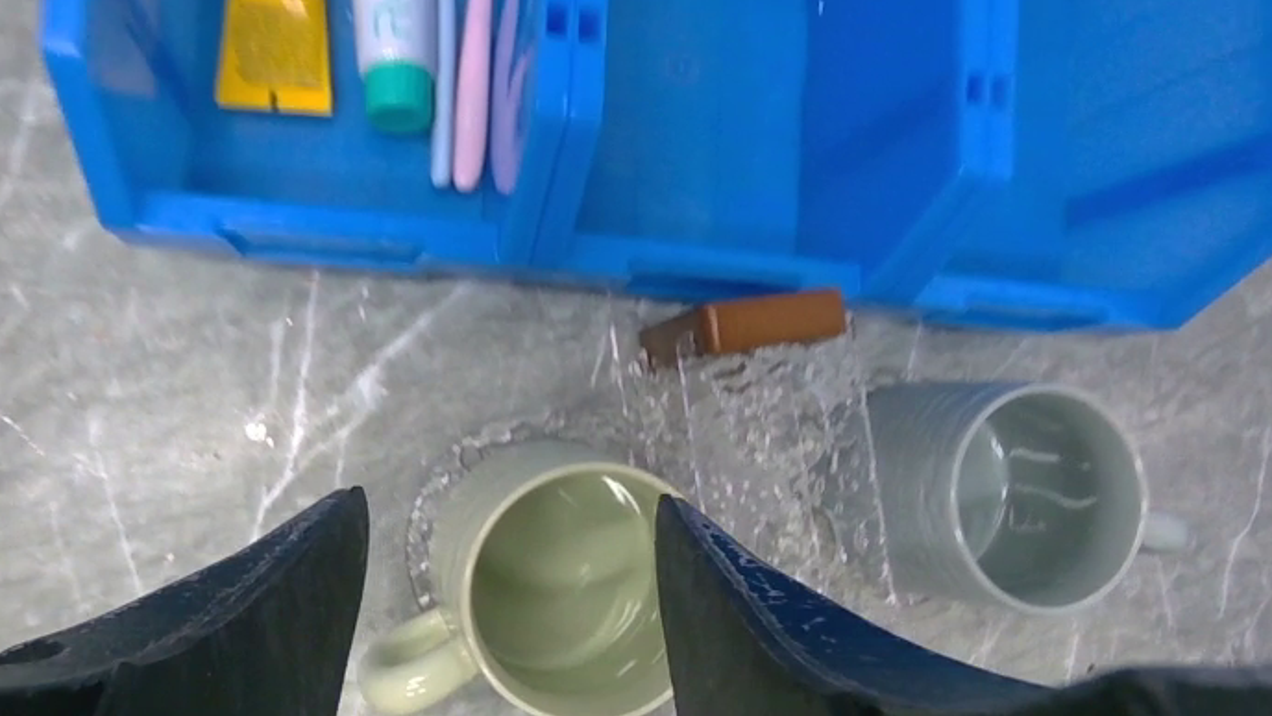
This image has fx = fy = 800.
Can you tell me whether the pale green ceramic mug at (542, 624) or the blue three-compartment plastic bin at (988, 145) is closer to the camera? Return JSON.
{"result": "blue three-compartment plastic bin"}

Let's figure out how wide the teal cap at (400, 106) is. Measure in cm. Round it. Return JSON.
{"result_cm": 3}

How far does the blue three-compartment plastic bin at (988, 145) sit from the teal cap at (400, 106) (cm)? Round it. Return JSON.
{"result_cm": 22}

